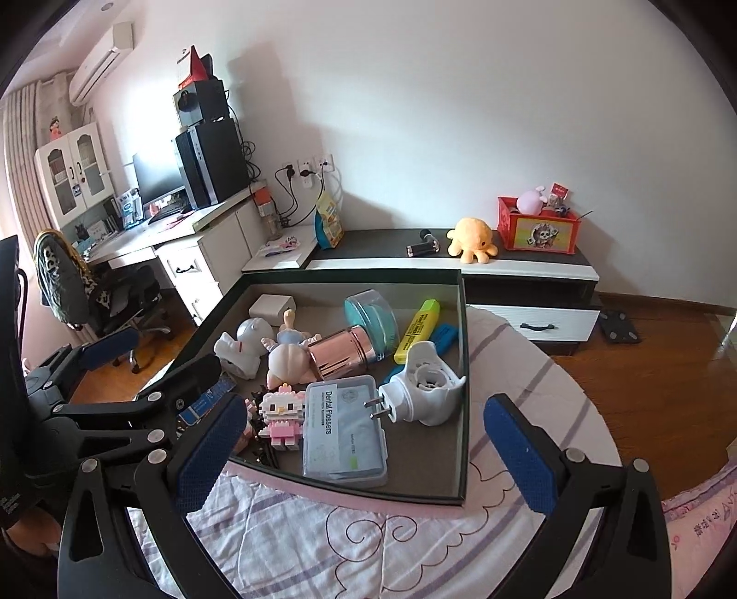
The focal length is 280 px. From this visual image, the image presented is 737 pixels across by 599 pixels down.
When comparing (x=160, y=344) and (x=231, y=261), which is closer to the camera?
(x=231, y=261)

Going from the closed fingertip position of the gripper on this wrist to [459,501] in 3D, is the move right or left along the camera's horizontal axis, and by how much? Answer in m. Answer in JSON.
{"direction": "right", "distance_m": 0.052}

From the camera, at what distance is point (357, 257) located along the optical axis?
1.117m

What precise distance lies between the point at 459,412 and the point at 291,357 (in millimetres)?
156

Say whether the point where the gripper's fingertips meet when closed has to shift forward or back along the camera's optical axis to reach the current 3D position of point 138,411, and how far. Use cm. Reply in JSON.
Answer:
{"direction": "back", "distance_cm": 4.6}

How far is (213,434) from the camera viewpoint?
81 millimetres

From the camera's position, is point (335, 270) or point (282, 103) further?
point (282, 103)

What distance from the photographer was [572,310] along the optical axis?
905 millimetres

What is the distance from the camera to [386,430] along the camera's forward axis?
0.220 meters

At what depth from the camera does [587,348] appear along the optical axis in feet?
3.388

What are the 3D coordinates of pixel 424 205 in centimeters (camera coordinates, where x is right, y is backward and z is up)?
(27.9, -119.9, 49.9)

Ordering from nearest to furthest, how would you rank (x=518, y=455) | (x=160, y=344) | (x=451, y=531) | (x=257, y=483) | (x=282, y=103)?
(x=518, y=455) → (x=451, y=531) → (x=257, y=483) → (x=282, y=103) → (x=160, y=344)

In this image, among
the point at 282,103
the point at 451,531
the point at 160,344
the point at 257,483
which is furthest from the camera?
the point at 160,344

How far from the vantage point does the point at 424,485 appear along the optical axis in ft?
0.579

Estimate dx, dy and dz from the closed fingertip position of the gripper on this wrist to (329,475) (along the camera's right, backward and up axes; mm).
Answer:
(-24, -40, -71)

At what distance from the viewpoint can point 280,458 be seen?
21.0cm

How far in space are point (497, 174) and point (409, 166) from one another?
392mm

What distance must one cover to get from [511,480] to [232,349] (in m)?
0.277

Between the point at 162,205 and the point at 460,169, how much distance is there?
5.624 feet

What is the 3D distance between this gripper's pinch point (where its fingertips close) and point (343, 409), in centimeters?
8.9

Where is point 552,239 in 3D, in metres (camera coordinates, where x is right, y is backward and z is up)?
(0.764, -0.932, 0.307)

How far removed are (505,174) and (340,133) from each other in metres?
0.738

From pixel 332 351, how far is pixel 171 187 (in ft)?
5.193

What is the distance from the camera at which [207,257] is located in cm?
95.4

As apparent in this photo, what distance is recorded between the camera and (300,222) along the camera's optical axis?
4.440ft

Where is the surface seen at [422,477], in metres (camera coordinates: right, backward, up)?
(0.044, -0.182, -0.119)

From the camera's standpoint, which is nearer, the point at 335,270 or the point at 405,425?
the point at 405,425
